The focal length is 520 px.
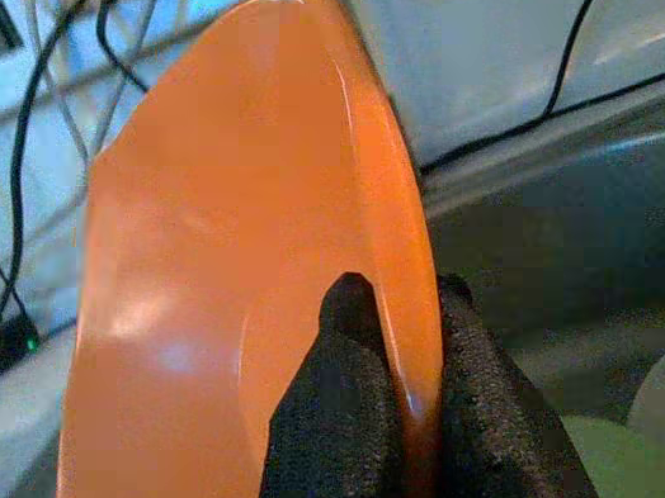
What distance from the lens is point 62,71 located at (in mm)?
424

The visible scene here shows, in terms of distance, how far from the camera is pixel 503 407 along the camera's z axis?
60mm

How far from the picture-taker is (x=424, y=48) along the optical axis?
461 millimetres

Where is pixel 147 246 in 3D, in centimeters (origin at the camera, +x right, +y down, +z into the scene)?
(-7.8, -0.1, 21.8)

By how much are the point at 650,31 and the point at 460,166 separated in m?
0.215

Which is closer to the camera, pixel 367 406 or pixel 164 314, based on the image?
pixel 367 406

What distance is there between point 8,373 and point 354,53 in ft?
1.586

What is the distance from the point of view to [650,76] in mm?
451

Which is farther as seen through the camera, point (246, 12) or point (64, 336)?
point (64, 336)

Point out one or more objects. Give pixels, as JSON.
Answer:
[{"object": "green plate", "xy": [640, 494]}]

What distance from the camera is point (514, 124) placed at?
1.550 feet

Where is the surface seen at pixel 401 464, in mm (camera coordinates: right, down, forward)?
(9, 27, 62)

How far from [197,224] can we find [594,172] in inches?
12.79

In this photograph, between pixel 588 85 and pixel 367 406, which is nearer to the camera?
pixel 367 406

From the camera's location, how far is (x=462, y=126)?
1.591 ft

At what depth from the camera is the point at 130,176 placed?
20.8 cm

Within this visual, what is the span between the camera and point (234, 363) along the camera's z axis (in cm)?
19.9

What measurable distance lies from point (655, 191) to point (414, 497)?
39.7 centimetres
